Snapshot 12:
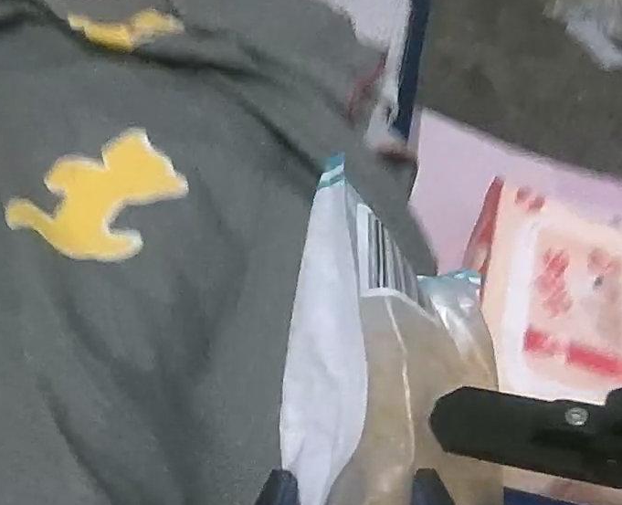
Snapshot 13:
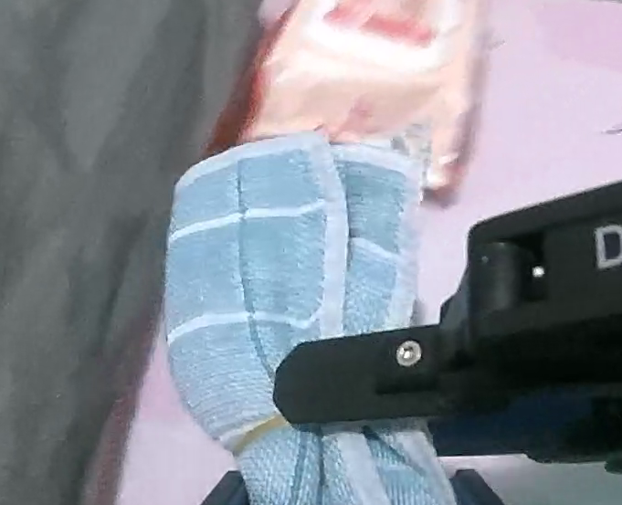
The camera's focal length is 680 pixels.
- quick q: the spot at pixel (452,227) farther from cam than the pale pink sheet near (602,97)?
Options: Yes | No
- No
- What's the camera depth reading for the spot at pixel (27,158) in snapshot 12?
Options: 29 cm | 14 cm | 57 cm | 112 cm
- 29 cm
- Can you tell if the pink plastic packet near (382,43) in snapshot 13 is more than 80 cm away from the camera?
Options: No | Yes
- No
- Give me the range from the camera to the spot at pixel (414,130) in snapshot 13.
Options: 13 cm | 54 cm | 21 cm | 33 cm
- 33 cm
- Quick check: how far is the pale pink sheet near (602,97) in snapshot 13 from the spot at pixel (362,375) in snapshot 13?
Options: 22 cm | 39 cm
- 39 cm
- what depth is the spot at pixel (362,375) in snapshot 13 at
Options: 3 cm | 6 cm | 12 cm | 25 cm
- 12 cm
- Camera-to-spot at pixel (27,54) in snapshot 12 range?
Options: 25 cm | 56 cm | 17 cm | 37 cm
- 37 cm
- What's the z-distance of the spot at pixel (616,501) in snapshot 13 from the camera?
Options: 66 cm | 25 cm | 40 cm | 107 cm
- 25 cm
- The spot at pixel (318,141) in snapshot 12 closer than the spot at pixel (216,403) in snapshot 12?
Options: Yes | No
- No
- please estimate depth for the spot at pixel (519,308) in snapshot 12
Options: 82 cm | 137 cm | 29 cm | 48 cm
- 29 cm
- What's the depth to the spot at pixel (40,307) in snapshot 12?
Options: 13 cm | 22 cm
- 22 cm
